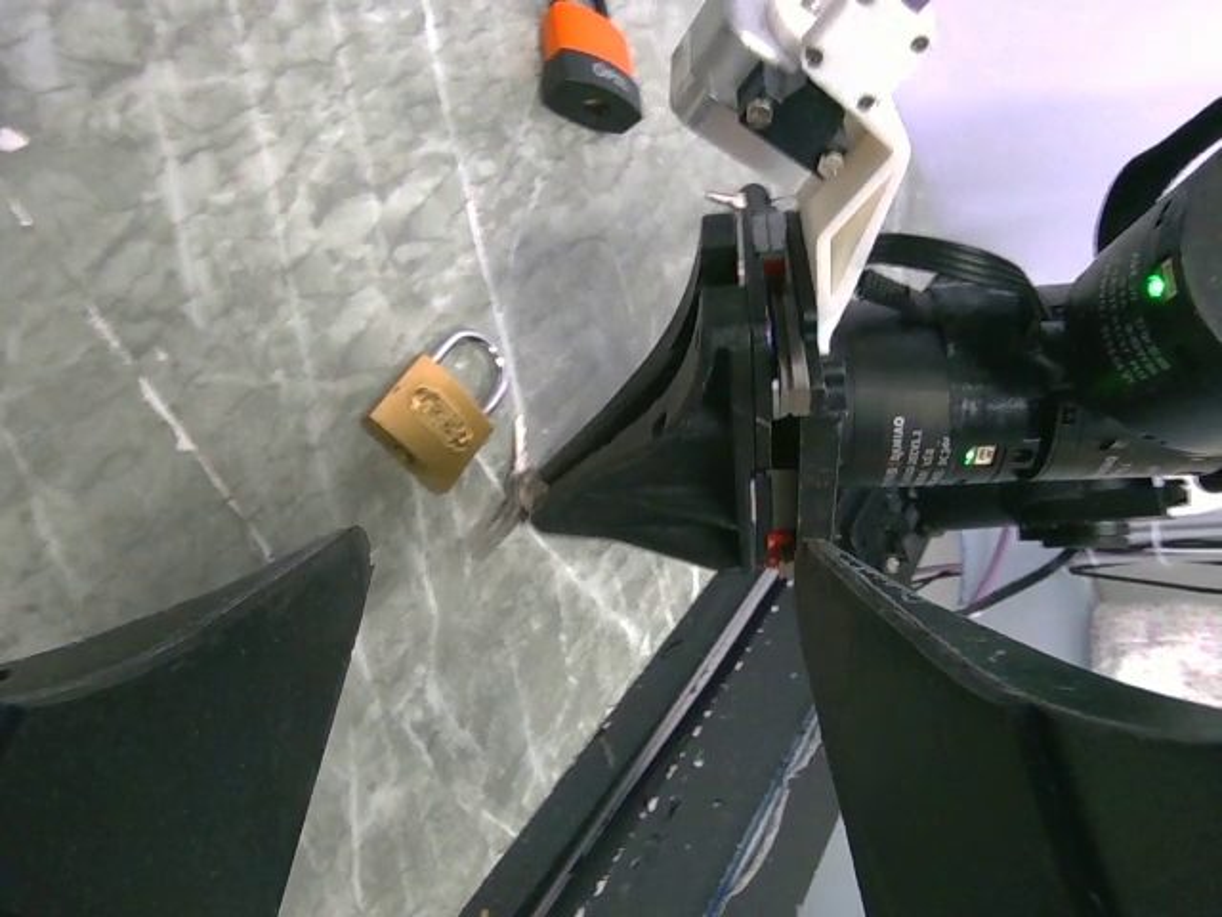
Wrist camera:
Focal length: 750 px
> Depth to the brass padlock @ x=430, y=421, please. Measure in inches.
9.7 inches
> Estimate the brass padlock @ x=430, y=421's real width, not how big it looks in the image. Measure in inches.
1.4 inches
